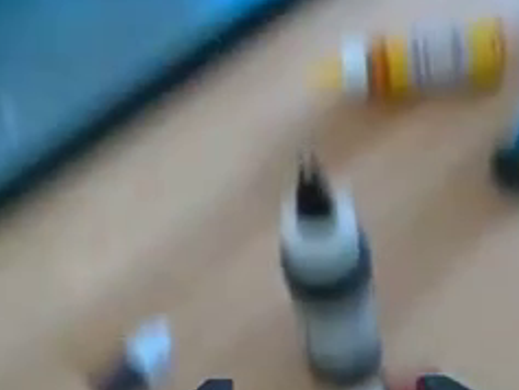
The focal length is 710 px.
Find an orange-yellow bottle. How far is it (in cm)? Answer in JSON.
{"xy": [443, 58], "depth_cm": 42.3}
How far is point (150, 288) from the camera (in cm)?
38.8
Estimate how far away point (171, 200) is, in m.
0.430
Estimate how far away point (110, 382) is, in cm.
33.3
